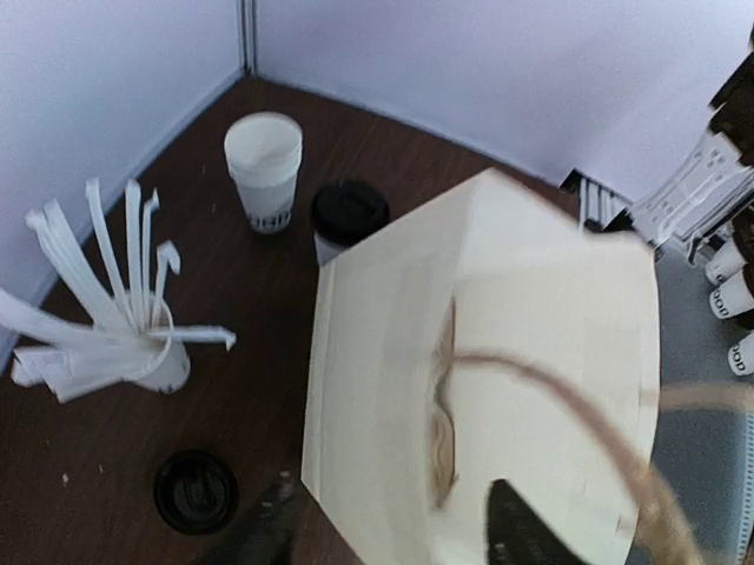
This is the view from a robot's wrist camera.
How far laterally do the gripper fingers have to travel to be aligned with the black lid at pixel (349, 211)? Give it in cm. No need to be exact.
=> 4 centimeters to the left to line up with the black lid at pixel (349, 211).
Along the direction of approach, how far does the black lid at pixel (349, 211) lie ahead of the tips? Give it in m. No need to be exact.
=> Roughly 0.34 meters ahead of the tips.
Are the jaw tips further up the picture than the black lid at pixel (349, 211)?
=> No.
